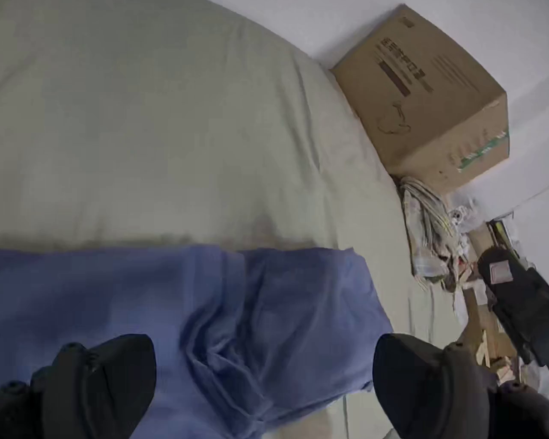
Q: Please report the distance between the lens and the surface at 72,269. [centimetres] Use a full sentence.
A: In this image, the depth of the surface at 72,269 is roughly 12.6 cm.
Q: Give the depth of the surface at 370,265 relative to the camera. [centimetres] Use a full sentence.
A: The camera is separated from the surface at 370,265 by 40.5 cm.
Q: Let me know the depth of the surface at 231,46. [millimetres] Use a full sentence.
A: Seen from the camera, the surface at 231,46 lies at a depth of 475 mm.
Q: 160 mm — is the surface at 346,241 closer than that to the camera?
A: no
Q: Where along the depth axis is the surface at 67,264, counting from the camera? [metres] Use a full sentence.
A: The distance from the camera to the surface at 67,264 is 0.126 m.
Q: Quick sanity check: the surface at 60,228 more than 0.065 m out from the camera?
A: yes
